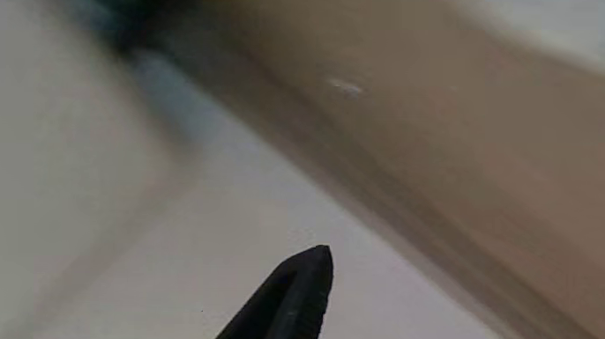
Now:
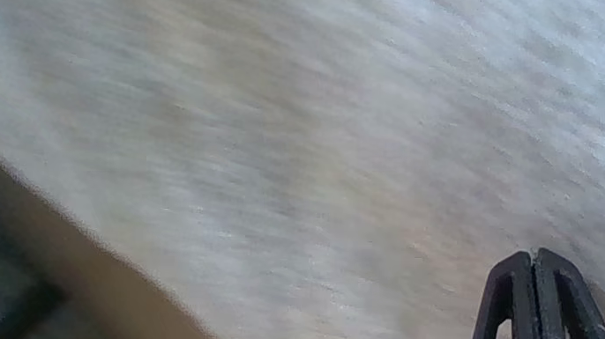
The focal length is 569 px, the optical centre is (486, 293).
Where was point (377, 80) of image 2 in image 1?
out of view
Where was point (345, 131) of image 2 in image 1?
out of view
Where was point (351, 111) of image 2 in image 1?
out of view
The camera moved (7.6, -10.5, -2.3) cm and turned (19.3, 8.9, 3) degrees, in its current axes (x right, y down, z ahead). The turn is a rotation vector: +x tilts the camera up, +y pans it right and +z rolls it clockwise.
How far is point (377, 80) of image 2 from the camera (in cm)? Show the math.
Match in image 1: out of view, so can't triangulate
Estimated depth ≈ 13.6 cm
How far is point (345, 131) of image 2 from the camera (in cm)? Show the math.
Match in image 1: out of view, so can't triangulate
Estimated depth ≈ 15.5 cm
